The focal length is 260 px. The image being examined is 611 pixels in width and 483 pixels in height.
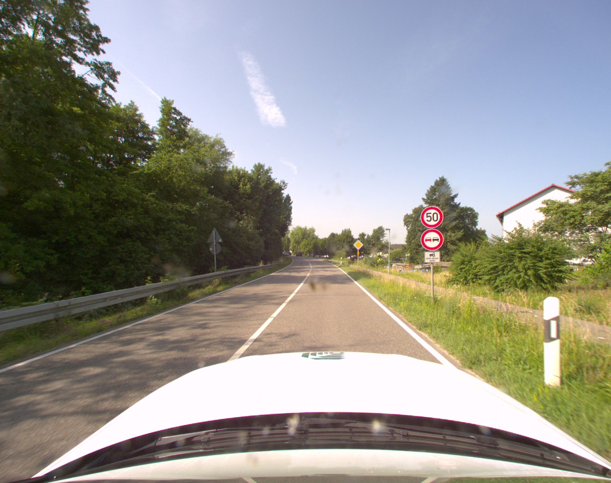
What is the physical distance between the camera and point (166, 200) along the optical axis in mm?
21603

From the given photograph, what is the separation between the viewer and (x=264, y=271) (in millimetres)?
21593

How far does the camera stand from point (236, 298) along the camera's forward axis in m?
9.70

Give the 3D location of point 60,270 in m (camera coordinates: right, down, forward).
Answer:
(-12.43, 1.49, 14.03)

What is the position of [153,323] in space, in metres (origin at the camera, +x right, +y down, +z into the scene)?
(-3.56, 1.91, 6.33)

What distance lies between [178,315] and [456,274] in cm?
1376

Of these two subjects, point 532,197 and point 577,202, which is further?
point 532,197

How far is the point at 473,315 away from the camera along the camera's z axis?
16.9 ft

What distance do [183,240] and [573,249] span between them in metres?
21.9

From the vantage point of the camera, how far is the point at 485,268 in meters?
11.6

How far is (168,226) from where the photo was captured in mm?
18423

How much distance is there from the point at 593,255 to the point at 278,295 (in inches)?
525

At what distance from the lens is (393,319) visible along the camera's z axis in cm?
627

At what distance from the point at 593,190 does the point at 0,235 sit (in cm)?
2532

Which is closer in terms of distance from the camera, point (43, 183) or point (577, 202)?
point (577, 202)

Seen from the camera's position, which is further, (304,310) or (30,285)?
(30,285)

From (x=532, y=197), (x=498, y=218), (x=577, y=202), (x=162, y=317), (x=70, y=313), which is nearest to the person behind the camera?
(x=70, y=313)

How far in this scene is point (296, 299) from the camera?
929 cm

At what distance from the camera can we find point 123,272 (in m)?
15.6

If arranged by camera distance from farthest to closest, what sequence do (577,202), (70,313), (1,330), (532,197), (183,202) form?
(532,197) > (183,202) > (577,202) > (70,313) > (1,330)

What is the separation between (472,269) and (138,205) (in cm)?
1992

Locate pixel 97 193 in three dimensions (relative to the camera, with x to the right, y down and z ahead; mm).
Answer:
(-10937, -2478, 14644)

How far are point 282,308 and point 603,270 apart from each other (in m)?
11.7
